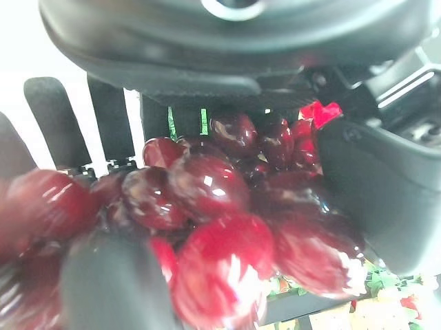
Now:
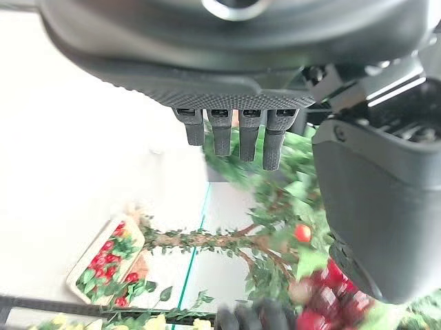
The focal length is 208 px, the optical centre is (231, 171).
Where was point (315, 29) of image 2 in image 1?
on the gripper
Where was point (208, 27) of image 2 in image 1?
on the gripper
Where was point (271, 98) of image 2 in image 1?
on the gripper
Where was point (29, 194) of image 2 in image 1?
out of view
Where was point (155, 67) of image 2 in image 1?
on the gripper
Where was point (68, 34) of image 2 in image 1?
on the gripper
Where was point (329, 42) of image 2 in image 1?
on the gripper
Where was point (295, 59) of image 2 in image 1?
on the gripper
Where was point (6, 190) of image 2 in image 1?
out of view
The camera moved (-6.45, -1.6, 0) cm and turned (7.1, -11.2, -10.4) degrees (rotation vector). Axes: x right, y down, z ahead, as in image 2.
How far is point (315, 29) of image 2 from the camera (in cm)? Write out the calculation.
Match in image 1: it moves with the camera, so can't triangulate
Depth by eye ≈ 4.2 cm
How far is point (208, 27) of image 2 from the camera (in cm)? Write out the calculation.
Match in image 1: it moves with the camera, so can't triangulate
Depth by eye ≈ 4.3 cm
